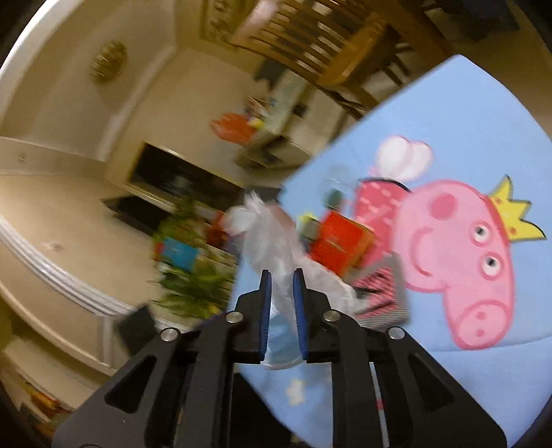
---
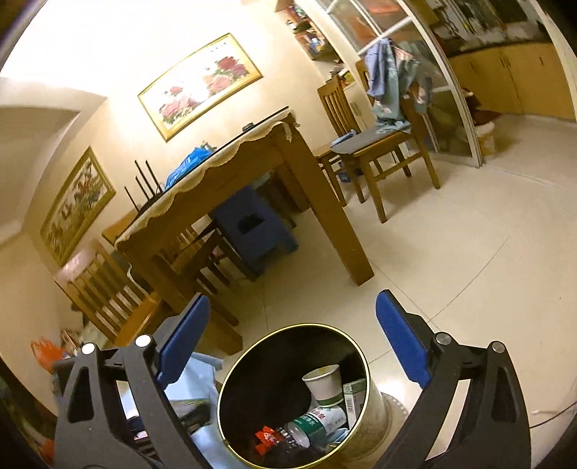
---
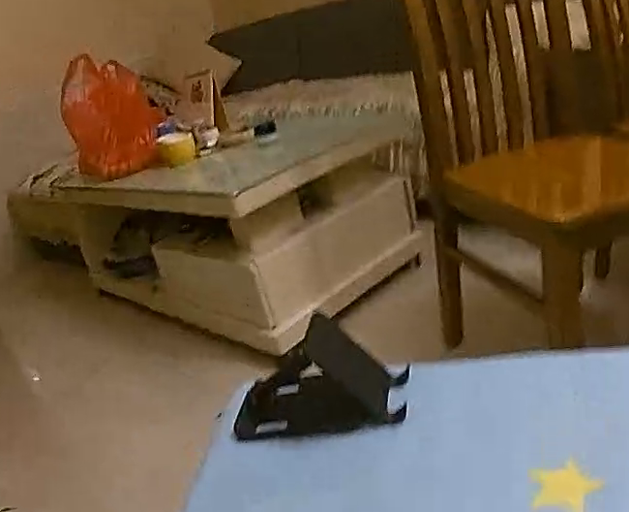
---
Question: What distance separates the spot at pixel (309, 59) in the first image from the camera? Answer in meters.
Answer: Approx. 0.82 m

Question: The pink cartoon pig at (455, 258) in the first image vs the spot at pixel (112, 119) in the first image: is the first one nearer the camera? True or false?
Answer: True

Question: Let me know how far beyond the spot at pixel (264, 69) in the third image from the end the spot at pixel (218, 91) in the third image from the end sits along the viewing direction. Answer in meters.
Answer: Approx. 0.40 m

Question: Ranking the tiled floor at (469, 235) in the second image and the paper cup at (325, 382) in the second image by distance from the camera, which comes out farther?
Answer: The tiled floor

